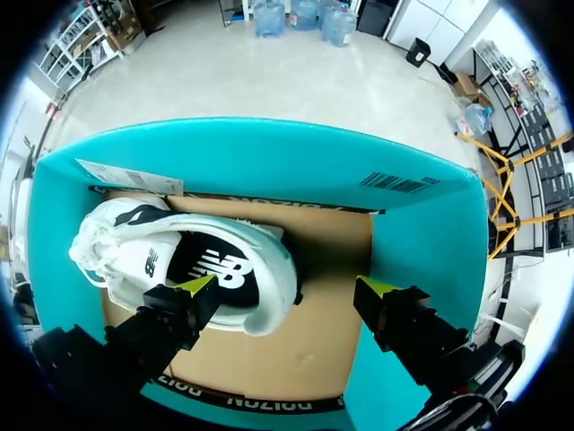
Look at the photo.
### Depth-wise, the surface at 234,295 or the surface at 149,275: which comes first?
the surface at 149,275

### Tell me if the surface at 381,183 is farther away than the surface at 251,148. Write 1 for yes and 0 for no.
1

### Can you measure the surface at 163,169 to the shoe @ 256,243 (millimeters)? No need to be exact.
approx. 81 millimeters

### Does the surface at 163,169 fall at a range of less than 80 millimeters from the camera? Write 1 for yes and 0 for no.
0

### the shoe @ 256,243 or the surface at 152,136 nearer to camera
the surface at 152,136

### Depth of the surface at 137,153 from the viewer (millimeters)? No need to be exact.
approx. 81 millimeters

